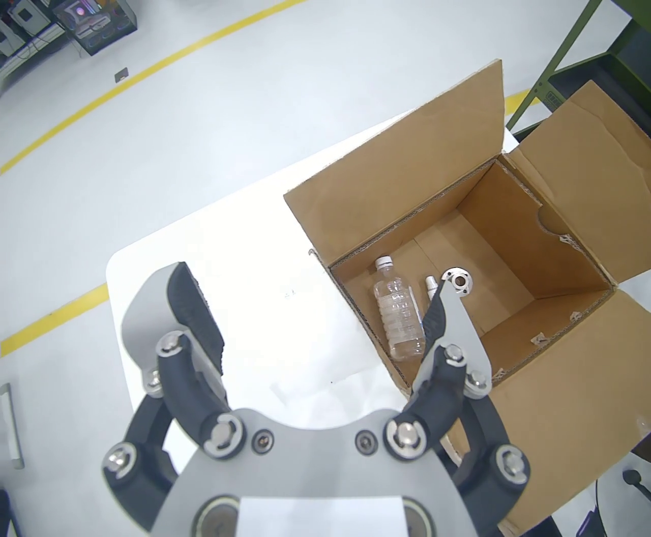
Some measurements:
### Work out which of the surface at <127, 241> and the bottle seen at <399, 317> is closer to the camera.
the bottle seen at <399, 317>

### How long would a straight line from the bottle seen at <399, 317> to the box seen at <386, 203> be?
0.201 m

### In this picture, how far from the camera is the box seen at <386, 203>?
0.310 m

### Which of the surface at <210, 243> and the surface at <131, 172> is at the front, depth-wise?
the surface at <210, 243>

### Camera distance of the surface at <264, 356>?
0.484 m

